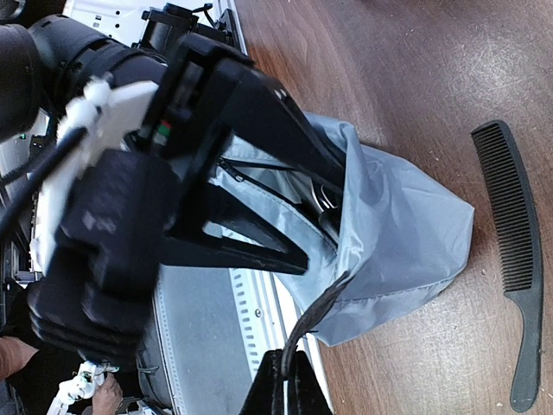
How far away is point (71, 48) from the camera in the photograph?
0.11 meters

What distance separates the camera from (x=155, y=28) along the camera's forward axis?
0.33 m

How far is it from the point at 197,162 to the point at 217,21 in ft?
1.59

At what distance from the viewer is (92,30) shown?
0.12m

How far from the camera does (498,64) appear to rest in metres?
0.14

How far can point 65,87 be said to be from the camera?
11.2 centimetres

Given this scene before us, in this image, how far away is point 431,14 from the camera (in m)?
0.18

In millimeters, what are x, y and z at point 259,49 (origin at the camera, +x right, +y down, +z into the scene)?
(-29, -213, 363)

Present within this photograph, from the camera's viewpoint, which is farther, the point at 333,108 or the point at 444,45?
the point at 333,108

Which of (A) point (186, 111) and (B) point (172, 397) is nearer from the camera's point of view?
(A) point (186, 111)

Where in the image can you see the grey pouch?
[406, 225]

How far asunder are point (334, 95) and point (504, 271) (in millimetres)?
203

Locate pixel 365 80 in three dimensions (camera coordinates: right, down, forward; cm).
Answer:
(7.3, -10.7, 22.9)

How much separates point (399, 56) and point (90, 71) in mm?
215

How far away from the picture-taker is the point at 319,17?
0.901ft

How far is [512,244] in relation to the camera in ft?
0.45

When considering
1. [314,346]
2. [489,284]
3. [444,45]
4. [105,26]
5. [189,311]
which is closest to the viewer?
[489,284]

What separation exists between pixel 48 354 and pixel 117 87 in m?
0.93
